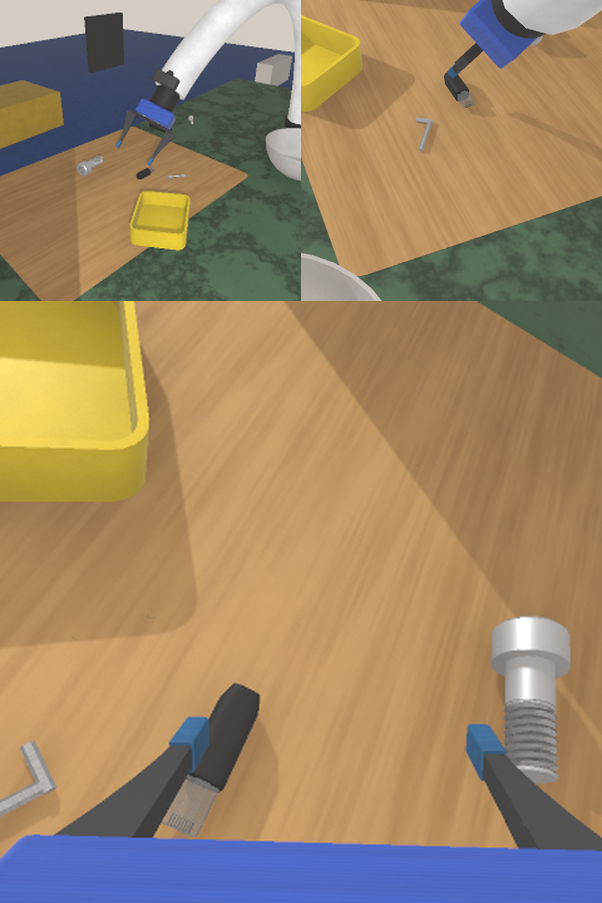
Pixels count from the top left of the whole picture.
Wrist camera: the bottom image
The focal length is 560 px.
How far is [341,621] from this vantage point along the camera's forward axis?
0.227m

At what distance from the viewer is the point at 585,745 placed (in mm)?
234

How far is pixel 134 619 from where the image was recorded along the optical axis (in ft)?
0.667

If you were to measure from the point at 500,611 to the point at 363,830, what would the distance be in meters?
0.119

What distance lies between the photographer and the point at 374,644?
0.742 ft

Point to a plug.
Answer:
(216, 760)

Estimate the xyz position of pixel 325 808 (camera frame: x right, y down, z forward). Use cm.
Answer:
(0.8, 7.2, 19.3)

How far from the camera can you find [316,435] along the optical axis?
266 millimetres

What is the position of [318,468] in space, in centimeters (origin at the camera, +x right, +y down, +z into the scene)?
(0.8, -6.2, 25.8)

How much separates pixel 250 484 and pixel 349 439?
6.1cm

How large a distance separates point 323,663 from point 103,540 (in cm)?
9.5

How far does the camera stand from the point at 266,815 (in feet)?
0.613

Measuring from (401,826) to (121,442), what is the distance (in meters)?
0.168

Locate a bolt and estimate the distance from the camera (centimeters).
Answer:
[531,689], 21.0 centimeters

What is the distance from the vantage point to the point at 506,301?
0.368 meters

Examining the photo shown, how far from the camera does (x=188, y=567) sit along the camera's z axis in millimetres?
218
